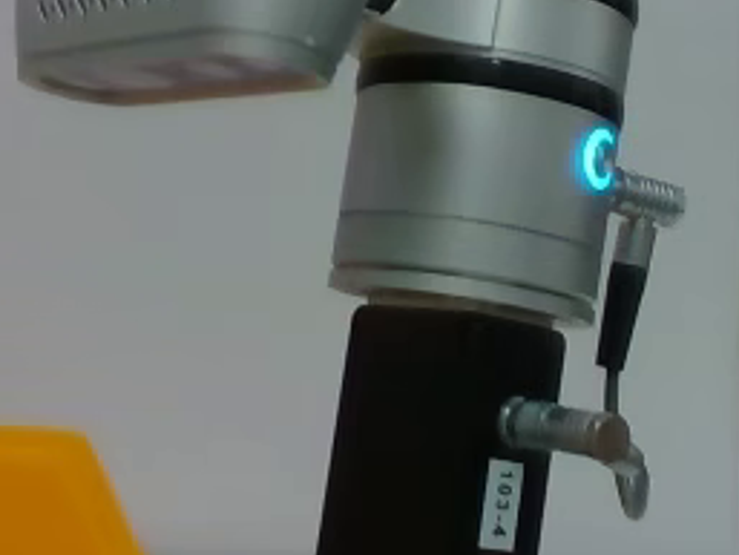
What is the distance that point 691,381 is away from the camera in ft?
2.665

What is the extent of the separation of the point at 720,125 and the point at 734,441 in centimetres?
14.6

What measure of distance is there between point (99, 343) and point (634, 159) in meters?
0.279

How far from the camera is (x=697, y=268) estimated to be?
2.648 feet

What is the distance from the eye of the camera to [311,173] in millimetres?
841

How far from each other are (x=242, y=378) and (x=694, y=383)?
0.216 meters

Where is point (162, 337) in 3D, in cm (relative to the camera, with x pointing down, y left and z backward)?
(3.0, 10.2, -86.5)

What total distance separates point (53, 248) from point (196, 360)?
0.304 feet

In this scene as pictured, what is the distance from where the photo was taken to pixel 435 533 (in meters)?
0.379

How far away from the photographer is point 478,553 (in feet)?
1.245

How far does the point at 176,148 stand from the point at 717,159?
0.259m

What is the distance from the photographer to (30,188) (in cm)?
87.3

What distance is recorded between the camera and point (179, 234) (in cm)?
85.8

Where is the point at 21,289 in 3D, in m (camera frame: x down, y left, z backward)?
(0.006, 0.175, -0.879)

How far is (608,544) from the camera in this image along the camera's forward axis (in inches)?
32.53

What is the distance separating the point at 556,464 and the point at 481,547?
1.487 feet

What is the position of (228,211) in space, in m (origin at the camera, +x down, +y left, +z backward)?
(-0.032, 0.069, -0.852)

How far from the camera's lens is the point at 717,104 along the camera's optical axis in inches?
31.44
